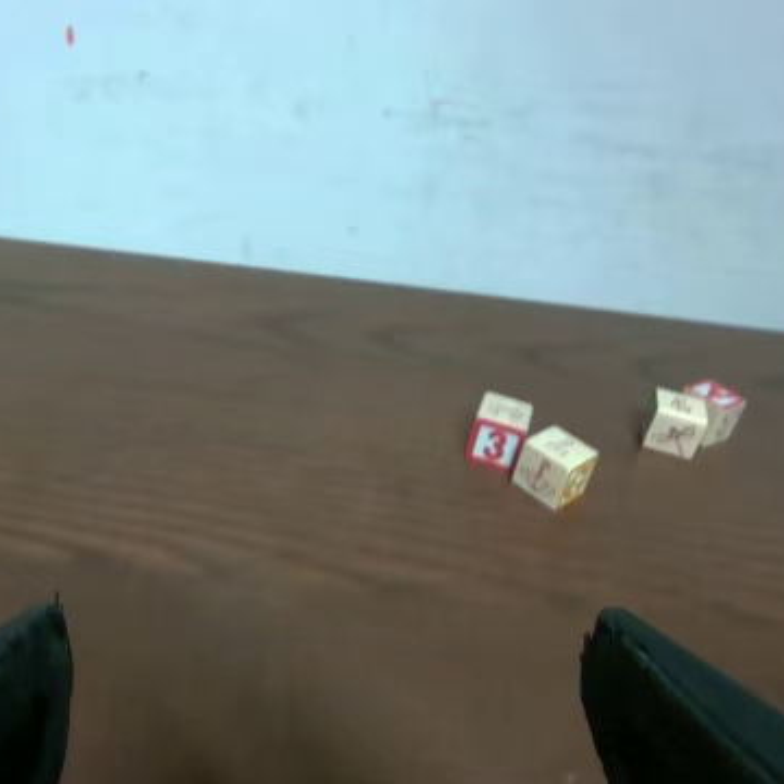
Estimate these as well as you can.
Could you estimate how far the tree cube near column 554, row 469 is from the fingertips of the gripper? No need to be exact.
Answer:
The gap is 31 centimetres.
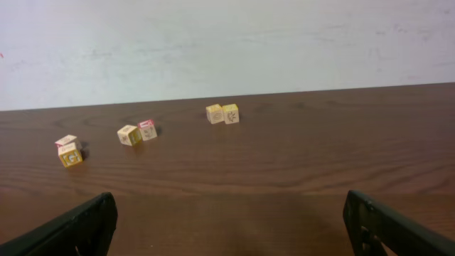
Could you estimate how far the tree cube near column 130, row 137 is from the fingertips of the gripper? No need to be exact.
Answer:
The gap is 40 centimetres.
